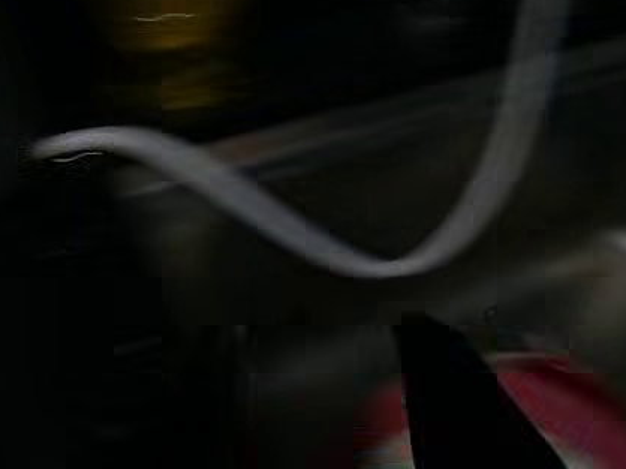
- Quick one: the spot at pixel (400, 12) or the spot at pixel (144, 149), which is farther out from the camera?
- the spot at pixel (400, 12)
- Of the spot at pixel (183, 188) and the spot at pixel (509, 74), which one is farther from the camera?
- the spot at pixel (509, 74)
- How much distance separates the camera from the spot at pixel (313, 153)? No need to be exact. Don't use digits.
- three hundred sixty-six millimetres
- camera to the spot at pixel (301, 201) distance pls
No need to be exact. Don't use digits.
- three hundred sixty-eight millimetres
- Estimate the camera's range to the spot at pixel (157, 253). No need to be exact. Don't use digits.
- three hundred seventeen millimetres
- How far from the spot at pixel (144, 149) is the spot at pixel (157, 253)? No need to be exact. Don't use digits.
- fifty-five millimetres
